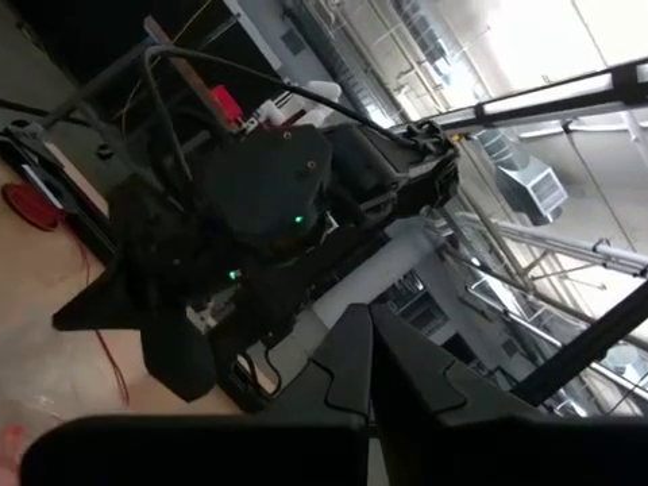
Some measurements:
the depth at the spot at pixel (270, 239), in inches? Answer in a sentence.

The spot at pixel (270, 239) sits 9.8in from the camera.

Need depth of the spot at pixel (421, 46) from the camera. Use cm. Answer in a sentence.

In camera coordinates, the spot at pixel (421, 46) has a depth of 375.7cm.

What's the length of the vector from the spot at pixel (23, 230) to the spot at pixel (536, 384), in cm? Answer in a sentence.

The Euclidean distance from the spot at pixel (23, 230) to the spot at pixel (536, 384) measures 70.3cm.

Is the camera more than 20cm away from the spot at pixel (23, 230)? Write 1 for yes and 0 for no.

1

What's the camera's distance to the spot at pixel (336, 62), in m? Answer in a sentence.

The z-distance from the camera to the spot at pixel (336, 62) is 4.496m.

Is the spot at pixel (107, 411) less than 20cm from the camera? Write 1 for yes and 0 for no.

0

